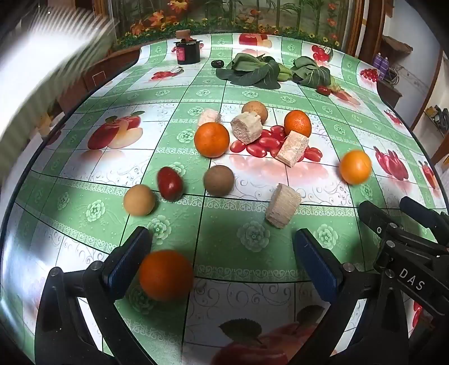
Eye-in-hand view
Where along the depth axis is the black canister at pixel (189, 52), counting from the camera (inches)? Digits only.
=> 12
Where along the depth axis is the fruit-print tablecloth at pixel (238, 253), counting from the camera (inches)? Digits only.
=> 4
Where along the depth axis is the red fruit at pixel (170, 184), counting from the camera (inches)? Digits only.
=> 5
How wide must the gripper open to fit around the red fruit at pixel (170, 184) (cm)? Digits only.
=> 2
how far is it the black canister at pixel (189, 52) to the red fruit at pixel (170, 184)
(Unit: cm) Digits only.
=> 36
